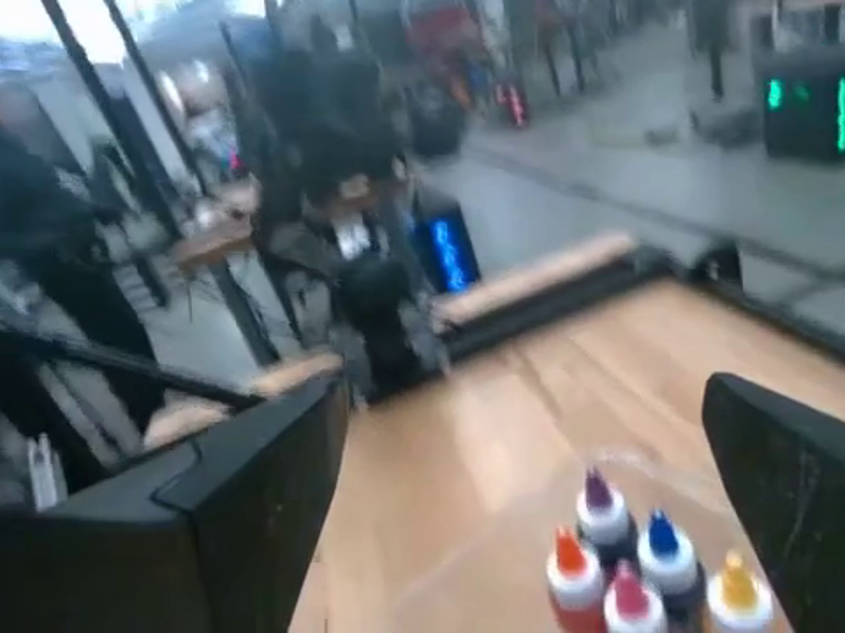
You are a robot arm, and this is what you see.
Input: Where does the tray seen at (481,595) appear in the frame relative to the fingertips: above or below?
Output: Below.
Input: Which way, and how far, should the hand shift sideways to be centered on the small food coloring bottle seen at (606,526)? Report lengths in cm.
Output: 6.1 centimetres to the right.
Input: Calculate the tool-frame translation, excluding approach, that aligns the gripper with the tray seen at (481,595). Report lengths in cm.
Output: 0.5 centimetres to the left / 27.1 centimetres down.
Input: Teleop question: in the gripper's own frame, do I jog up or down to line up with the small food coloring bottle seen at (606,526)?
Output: Down.
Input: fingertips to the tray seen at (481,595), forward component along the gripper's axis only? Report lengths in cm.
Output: 20.7 centimetres.
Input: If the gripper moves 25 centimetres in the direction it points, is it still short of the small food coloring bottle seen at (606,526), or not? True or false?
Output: False.
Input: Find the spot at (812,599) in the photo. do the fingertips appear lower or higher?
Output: Higher.
